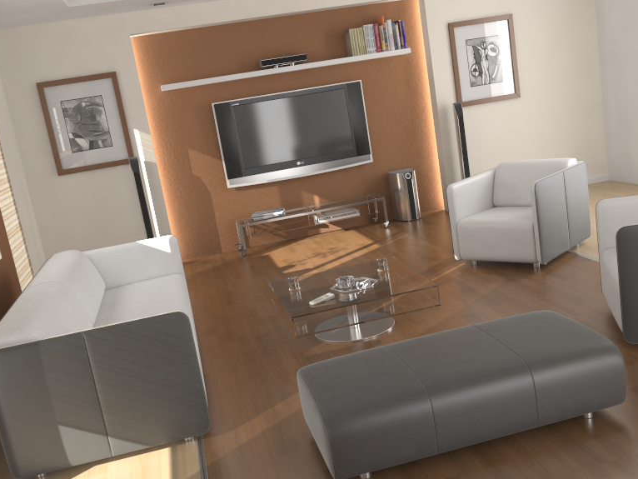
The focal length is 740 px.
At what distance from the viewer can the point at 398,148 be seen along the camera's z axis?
8.16 metres

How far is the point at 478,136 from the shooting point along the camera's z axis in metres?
8.06

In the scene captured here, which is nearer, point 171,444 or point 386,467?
point 386,467

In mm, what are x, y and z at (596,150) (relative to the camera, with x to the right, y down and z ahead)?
(3183, -1021, 8390)

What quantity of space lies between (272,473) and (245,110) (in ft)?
16.9

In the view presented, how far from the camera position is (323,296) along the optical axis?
4.44 m

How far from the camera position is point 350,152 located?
7.95 m

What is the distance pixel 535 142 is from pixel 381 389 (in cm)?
597

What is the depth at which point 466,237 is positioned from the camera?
5676 mm

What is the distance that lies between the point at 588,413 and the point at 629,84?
18.6 ft

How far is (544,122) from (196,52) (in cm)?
385

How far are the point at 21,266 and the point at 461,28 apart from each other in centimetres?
495

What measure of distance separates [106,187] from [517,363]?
17.5ft

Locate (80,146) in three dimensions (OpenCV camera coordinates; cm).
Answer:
(-230, -90, 723)

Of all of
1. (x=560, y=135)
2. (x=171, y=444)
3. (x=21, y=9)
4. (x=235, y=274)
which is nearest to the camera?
(x=171, y=444)

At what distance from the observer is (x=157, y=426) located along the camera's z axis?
341 centimetres

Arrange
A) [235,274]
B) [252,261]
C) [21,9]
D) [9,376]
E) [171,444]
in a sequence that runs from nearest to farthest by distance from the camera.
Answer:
[9,376]
[171,444]
[21,9]
[235,274]
[252,261]

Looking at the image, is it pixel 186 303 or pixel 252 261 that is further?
pixel 252 261

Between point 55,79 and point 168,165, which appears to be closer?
point 55,79

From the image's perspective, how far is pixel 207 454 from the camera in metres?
3.37

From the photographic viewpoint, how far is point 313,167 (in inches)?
312

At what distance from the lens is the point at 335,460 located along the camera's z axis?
2.80 m

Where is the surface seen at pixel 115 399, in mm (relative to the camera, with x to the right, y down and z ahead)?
(-918, 722, 3351)
